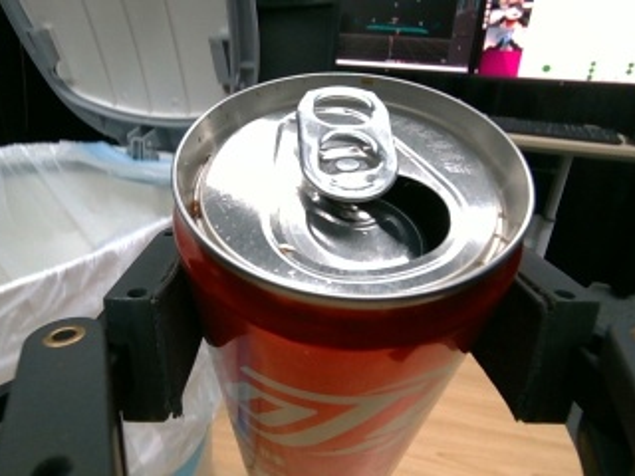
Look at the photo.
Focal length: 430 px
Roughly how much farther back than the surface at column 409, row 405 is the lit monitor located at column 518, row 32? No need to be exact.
by 150cm

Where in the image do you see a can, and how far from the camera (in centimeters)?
column 352, row 199, 7cm

